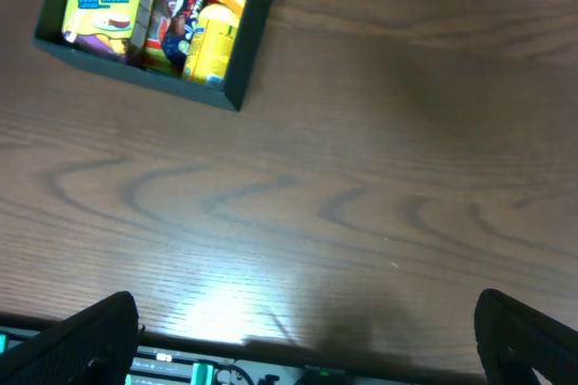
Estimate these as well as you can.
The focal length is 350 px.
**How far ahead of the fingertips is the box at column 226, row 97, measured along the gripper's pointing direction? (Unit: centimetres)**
Looks like 28.7 cm.

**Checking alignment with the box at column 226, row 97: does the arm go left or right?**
Left, I think.

